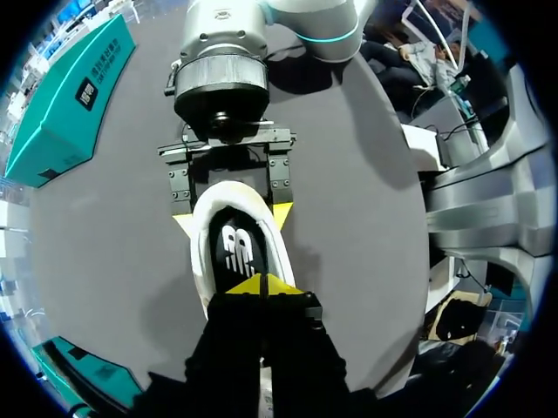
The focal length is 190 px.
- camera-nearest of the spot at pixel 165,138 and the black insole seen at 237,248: black insole seen at 237,248
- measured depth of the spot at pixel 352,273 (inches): 9.3
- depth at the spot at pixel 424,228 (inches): 10.5
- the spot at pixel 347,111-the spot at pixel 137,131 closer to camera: spot at pixel 137,131
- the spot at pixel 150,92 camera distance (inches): 9.2
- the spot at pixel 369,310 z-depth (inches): 9.1
